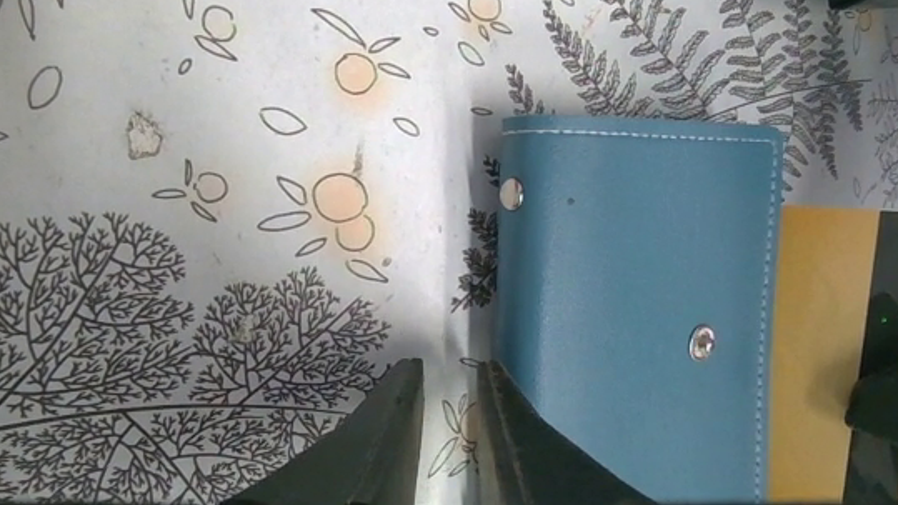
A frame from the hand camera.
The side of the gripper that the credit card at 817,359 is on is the right.
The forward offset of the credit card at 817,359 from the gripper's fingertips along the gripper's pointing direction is 1.8 centimetres.
